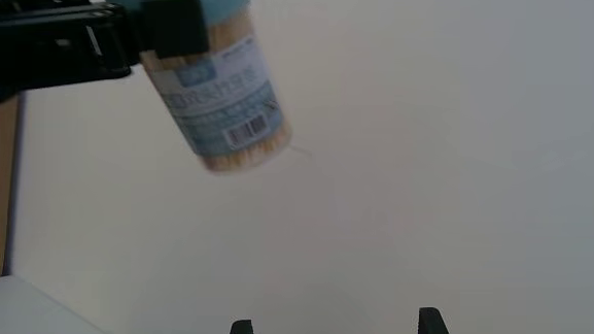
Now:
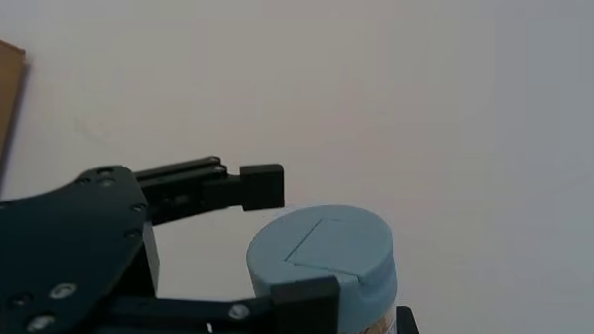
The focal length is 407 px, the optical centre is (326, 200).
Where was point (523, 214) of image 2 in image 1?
[506, 118]
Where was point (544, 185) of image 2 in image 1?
[527, 86]
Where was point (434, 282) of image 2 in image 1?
[420, 190]
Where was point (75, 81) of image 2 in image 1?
hidden
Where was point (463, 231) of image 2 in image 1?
[448, 138]
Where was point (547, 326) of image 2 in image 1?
[526, 225]
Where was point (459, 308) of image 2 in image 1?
[443, 213]
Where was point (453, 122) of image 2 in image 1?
[438, 28]
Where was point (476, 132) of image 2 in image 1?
[460, 37]
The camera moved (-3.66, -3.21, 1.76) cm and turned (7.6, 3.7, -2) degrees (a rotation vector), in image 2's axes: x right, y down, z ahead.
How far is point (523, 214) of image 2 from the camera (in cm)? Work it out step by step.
Match in image 1: (506, 118)
Lens distortion: small
Corrected for the turn = (506, 118) rotated by (-7.6, -3.7, 2) degrees = (474, 180)
Shift in x = 474 - 523 = -49 px
Pixels from centre = 474 - 326 = 148 px
Depth = (focal length * move right - pixels from centre * move ahead) / shift = (407 * (-3.66) - 148 * 1.76) / (-49) = (-1489.62 - 260.48) / (-49) = -1750.1 / (-49) = 35.7 cm
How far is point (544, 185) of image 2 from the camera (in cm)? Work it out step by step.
Match in image 1: (527, 86)
Lens distortion: small
Corrected for the turn = (527, 86) rotated by (-7.6, -3.7, 2) degrees = (493, 151)
Shift in x = 493 - 544 = -51 px
Pixels from centre = 493 - 326 = 167 px
Depth = (focal length * move right - pixels from centre * move ahead) / shift = (407 * (-3.66) - 167 * 1.76) / (-51) = (-1489.62 - 293.92) / (-51) = -1783.54 / (-51) = 35.0 cm
